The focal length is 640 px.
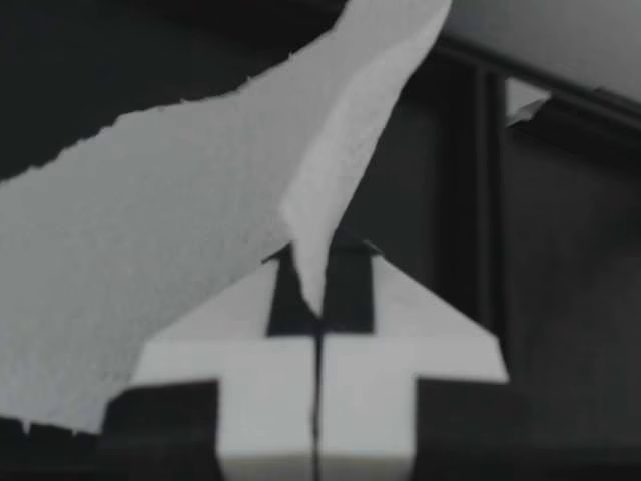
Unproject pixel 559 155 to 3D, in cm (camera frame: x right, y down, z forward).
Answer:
(13.9, -5.4, 36.8)

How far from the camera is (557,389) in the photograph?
10.91 inches

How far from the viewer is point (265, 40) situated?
0.332 m

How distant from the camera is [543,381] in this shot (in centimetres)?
27.7

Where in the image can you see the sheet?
[151, 252]

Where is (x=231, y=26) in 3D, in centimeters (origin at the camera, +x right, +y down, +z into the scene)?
(-4.4, -11.4, 32.6)

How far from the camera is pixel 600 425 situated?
0.274 m

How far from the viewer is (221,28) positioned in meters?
0.325

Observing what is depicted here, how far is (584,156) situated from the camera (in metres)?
0.375

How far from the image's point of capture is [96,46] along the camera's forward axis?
0.298m

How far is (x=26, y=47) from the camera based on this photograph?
0.284 m
